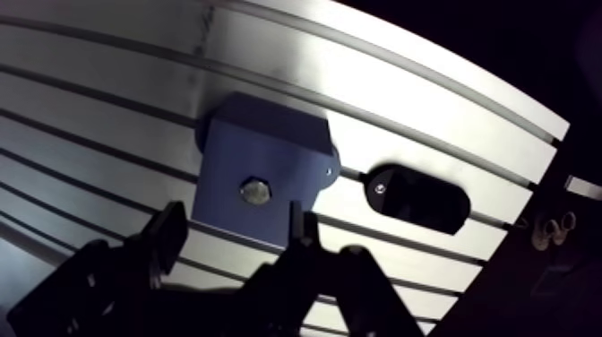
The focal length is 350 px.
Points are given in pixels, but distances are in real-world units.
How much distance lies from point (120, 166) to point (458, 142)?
299 mm

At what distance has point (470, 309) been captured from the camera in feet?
5.66

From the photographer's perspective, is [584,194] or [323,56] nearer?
[323,56]

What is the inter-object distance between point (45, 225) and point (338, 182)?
0.34m

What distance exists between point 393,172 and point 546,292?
7.295ft

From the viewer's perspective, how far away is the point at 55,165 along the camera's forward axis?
28.9 centimetres

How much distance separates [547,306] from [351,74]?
8.023 ft

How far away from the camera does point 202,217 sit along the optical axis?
222 mm

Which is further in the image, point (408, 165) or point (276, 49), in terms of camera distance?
point (408, 165)

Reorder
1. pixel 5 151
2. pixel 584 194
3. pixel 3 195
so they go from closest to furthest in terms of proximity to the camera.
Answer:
pixel 5 151, pixel 3 195, pixel 584 194

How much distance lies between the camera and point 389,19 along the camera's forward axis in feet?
0.73

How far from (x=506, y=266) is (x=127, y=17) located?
6.437 feet

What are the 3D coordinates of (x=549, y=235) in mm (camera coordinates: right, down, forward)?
(1244, 283, 1342)

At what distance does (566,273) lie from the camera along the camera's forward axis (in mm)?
1629

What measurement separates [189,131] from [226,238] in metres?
0.11

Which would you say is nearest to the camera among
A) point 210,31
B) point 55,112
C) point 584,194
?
point 210,31

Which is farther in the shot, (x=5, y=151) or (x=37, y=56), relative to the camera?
(x=5, y=151)

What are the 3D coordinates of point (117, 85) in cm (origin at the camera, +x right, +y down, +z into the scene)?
(-15.0, -7.7, 25.2)

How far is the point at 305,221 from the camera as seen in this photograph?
153mm

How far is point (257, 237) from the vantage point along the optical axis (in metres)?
0.23

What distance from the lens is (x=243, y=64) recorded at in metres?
0.24

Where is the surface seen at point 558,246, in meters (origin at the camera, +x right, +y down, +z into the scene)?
(1.499, 0.391, 1.522)

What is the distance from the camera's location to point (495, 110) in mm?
254
